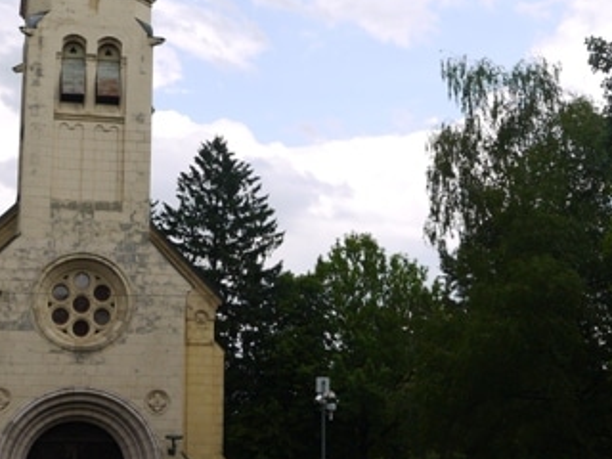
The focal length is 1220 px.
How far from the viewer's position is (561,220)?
35442mm

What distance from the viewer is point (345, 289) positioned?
6572 cm

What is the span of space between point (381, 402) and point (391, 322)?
4.07m

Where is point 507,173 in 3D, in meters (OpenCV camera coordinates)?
(6.55, -1.84, 39.70)

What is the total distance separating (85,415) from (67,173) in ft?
22.5

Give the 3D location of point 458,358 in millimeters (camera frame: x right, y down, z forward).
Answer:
(4288, 3635, 34657)

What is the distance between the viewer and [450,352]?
1393 inches

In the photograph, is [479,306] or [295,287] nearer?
[479,306]

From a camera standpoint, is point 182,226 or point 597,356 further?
point 182,226

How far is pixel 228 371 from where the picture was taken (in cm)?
5929

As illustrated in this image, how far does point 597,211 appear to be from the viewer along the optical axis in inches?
1512

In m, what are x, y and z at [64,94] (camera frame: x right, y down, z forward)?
(-7.04, -3.92, 35.40)

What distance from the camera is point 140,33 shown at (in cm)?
3612

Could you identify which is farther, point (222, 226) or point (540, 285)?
point (222, 226)

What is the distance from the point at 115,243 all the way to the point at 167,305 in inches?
89.2

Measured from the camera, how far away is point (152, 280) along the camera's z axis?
34.4m

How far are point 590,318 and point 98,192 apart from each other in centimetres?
1502

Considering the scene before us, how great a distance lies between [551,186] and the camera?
3656 centimetres

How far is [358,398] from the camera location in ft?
193

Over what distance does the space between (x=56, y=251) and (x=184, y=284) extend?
3.68 meters

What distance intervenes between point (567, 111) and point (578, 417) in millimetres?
11566
